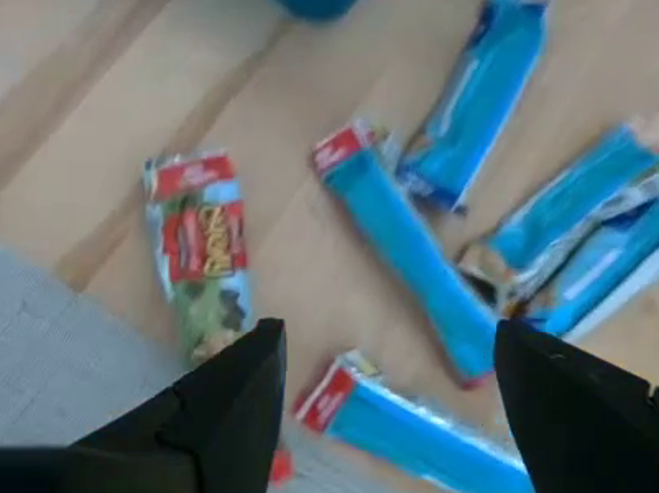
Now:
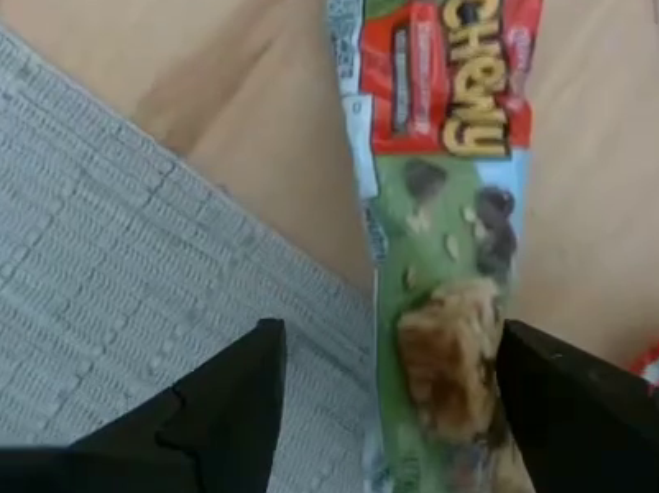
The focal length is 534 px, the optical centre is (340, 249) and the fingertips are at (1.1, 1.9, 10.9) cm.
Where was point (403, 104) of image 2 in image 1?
[183, 257]
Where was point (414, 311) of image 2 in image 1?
[195, 348]
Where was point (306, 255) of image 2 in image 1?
[146, 335]
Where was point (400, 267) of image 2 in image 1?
[187, 330]
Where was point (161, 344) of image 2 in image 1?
[69, 393]
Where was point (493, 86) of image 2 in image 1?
[223, 246]
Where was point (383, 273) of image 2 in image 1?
[179, 334]
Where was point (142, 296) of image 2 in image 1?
[55, 367]
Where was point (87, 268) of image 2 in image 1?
[24, 355]
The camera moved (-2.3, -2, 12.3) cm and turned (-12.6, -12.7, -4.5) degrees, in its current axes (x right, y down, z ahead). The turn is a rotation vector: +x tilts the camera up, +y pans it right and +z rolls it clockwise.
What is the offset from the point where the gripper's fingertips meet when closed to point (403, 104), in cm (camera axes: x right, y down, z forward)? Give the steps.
In image 1: (183, 257)
Lens distortion: small
With the camera's turn undone = (183, 257) rotated by (12.6, 12.7, 4.5) degrees = (308, 132)
Disparity in x = 308 − 403 = -95 px
Pixels from centre = 308 − 340 = -32 px
Depth = (focal length × move right − pixels from centre × move ahead) ÷ disparity = (534 × (-2.3) − (-32) × 12.3) ÷ (-95) = (-1228.2 − (-393.6)) ÷ (-95) = -834.6 ÷ (-95) = 8.8 cm
Right of the camera = (x − centre x) × depth ÷ focal length = (403 − 340) × 8.8 ÷ 534 = 1.0 cm
Down from the camera = (y − centre y) × depth ÷ focal length = (104 − 249) × 8.8 ÷ 534 = -2.4 cm
From the fingertips = (right, down, depth) − fingertips = (1.0, -2.4, 8.8) − (1.1, 1.9, 10.9) = (-0.1, -4.3, -2.1) cm
Between the fingers? no
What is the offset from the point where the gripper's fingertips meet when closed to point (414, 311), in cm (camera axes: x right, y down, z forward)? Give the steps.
In image 1: (195, 348)
Lens distortion: small
With the camera's turn undone = (195, 348) rotated by (12.6, 12.7, 4.5) degrees = (316, 221)
Disparity in x = 316 − 414 = -98 px
Pixels from centre = 316 − 340 = -24 px
Depth = (focal length × move right − pixels from centre × move ahead) ÷ disparity = (534 × (-2.3) − (-24) × 12.3) ÷ (-98) = (-1228.2 − (-295.2)) ÷ (-98) = -933 ÷ (-98) = 9.5 cm
Right of the camera = (x − centre x) × depth ÷ focal length = (414 − 340) × 9.5 ÷ 534 = 1.3 cm
Down from the camera = (y − centre y) × depth ÷ focal length = (311 − 249) × 9.5 ÷ 534 = 1.1 cm
From the fingertips = (right, down, depth) − fingertips = (1.3, 1.1, 9.5) − (1.1, 1.9, 10.9) = (0.2, -0.8, -1.4) cm
Between the fingers? maybe
